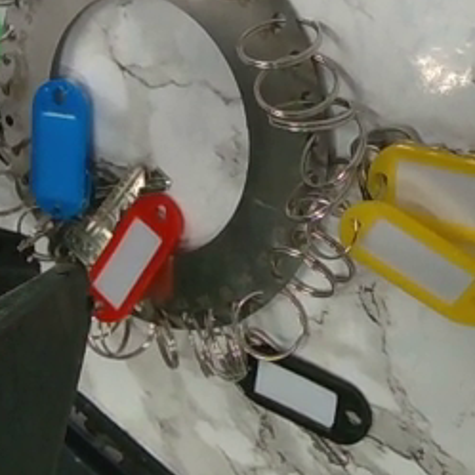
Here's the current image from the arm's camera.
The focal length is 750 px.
1. If this photo were rotated 90 degrees clockwise, would the yellow-tagged key @ (401, 248) end up below or above the red-tagged key @ (144, 243)?
A: below
B: above
A
2. Which direction, right or left from the camera's perspective, does the red-tagged key @ (144, 243) travel if someone pushes it directly toward the yellow-tagged key @ (401, 248)?
A: left
B: right
B
